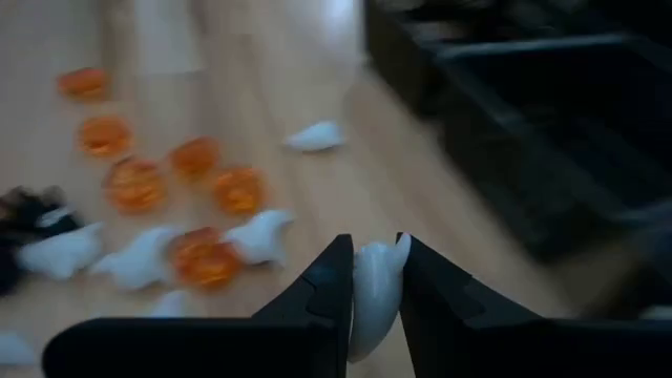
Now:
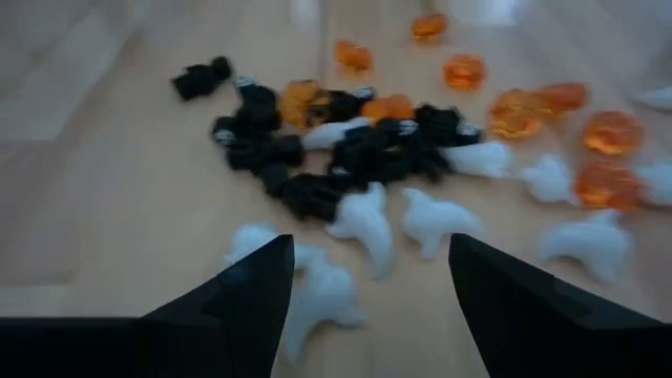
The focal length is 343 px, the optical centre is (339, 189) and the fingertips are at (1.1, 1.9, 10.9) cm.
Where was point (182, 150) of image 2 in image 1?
out of view
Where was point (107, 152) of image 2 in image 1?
out of view
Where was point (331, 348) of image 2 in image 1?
out of view
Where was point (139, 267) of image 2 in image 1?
out of view
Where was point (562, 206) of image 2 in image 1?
[157, 287]
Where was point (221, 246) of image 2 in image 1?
out of view
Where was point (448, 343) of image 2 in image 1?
out of view
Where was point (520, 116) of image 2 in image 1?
[134, 186]
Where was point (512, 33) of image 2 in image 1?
[191, 79]
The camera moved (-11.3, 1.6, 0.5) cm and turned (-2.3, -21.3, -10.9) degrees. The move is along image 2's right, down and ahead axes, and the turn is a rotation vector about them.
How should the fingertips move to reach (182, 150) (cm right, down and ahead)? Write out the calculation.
Same point in image 1: out of view, so can't triangulate
Estimated depth ≈ 17.0 cm
Right of the camera = (x − centre x) × depth / focal length = (182 − 339) × 17.0 / 343 = -7.8 cm
Down from the camera = (y − centre y) × depth / focal length = (150 − 189) × 17.0 / 343 = -1.9 cm
Offset = (right, down, depth) − fingertips = (-7.8, -1.9, 17.0) − (1.1, 1.9, 10.9) = (-8.9, -3.8, 6.1) cm
Between the fingers? no
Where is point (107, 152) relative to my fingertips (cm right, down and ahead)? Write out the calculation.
Same point in image 1: out of view, so can't triangulate
Estimated depth ≈ 16.8 cm
Right of the camera = (x − centre x) × depth / focal length = (107 − 339) × 16.8 / 343 = -11.4 cm
Down from the camera = (y − centre y) × depth / focal length = (152 − 189) × 16.8 / 343 = -1.8 cm
Offset = (right, down, depth) − fingertips = (-11.4, -1.8, 16.8) − (1.1, 1.9, 10.9) = (-12.5, -3.7, 5.9) cm
Between the fingers? no
